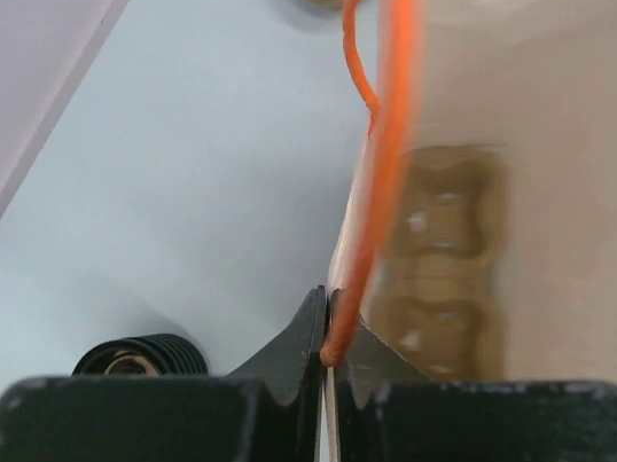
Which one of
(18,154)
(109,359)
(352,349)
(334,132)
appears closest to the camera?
(352,349)

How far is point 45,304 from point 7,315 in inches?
1.93

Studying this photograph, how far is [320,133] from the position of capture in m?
0.454

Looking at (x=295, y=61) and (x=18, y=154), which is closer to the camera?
(x=295, y=61)

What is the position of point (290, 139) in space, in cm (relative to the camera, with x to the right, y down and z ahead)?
(-1.7, -9.3, 46.0)

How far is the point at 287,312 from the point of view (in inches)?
17.18

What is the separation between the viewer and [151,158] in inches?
19.38

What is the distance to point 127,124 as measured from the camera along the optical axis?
50.5cm

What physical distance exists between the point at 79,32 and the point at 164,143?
0.580 feet

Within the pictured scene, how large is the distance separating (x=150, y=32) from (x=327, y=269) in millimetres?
335

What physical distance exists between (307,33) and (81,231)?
1.056 ft

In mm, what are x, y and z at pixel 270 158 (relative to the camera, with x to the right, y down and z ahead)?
(-38, -73, 462)

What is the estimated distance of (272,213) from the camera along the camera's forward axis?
453 millimetres

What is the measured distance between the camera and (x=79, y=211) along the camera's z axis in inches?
19.82

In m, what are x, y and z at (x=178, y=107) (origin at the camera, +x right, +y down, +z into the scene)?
(-0.140, -0.133, 0.494)

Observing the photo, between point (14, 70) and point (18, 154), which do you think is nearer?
point (14, 70)

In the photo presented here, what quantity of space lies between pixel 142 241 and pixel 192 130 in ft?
0.422

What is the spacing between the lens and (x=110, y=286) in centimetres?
48.2

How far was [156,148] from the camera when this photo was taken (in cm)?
49.3

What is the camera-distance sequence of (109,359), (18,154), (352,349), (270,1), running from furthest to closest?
1. (18,154)
2. (270,1)
3. (109,359)
4. (352,349)

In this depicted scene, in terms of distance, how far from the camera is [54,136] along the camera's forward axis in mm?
526

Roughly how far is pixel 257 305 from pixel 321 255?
0.081 metres

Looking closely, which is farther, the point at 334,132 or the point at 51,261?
the point at 51,261
